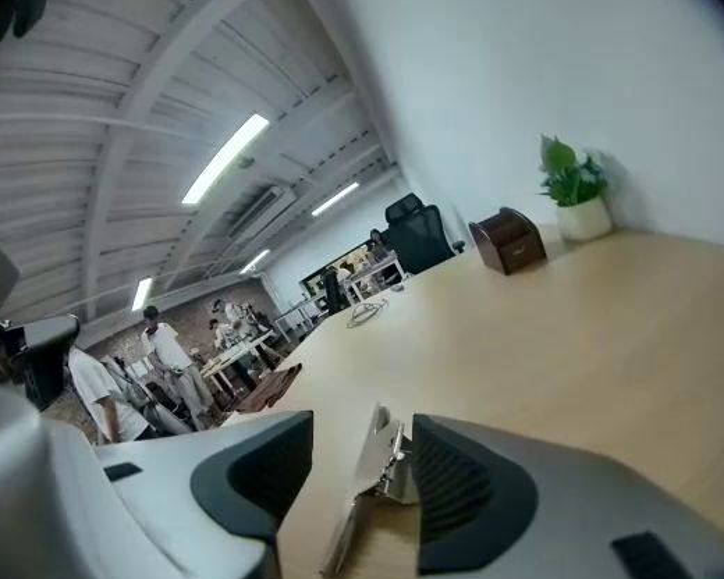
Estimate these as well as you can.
How much farther off is pixel [265, 249] than pixel [350, 391] (centimeters)? Format: JSON
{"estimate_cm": 431.3}
How much farther off is pixel [199, 191] than pixel [515, 361] (centimeters)? Format: JSON
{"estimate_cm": 150.5}
How much farther off is pixel [361, 212] than pixel [478, 132] (centimeters)? Format: JSON
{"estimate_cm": 375.6}
How far is pixel [478, 132] to pixel [199, 191] (centimeters)? Format: JSON
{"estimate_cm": 230.3}
What's the spatial distance between pixel [350, 391] and pixel [361, 212] (centimeters)? Format: JSON
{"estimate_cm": 449.8}
I want to know how far pixel [393, 393] is from the camera. In centimeters, please. Format: JSON
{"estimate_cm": 26.6}
How far from pixel [265, 249] is pixel [515, 361] (centimeters)? Format: JSON
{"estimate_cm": 516.1}
